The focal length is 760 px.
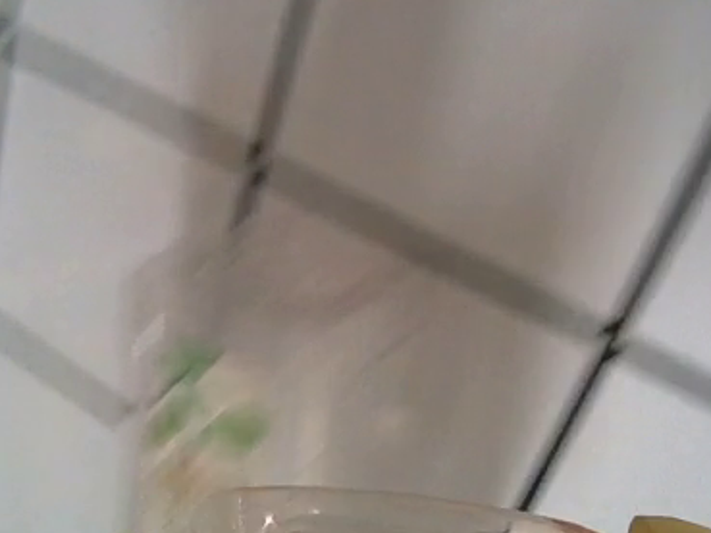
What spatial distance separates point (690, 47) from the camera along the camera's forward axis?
14.9cm

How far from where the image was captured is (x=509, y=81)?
16.7cm

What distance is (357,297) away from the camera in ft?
0.646

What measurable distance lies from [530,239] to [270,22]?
84 millimetres

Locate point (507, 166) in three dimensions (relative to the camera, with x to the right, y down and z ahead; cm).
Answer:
(3.4, -2.2, 17.1)

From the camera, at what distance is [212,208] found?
0.213 meters

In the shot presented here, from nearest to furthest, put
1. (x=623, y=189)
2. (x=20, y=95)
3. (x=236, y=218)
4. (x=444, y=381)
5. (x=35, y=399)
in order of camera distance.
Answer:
(x=623, y=189) → (x=444, y=381) → (x=236, y=218) → (x=20, y=95) → (x=35, y=399)

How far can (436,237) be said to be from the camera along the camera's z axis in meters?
0.183

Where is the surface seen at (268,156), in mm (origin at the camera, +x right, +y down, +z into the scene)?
(-23, -29, 201)

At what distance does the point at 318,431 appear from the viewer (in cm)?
21.2

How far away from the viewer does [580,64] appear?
6.28 inches

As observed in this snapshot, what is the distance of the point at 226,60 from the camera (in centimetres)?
20.1

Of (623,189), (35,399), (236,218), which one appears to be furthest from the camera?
(35,399)

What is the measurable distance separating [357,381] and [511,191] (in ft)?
0.217

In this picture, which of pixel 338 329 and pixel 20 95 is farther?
pixel 20 95

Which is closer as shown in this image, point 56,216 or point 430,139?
point 430,139

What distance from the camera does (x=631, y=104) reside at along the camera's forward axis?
0.156 metres

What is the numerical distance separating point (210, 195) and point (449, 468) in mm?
98

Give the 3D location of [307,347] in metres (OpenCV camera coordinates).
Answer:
(-0.013, 0.022, 0.208)

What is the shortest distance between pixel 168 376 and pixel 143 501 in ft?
0.165

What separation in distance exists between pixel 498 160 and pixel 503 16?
0.031m

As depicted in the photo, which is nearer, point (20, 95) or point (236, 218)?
point (236, 218)
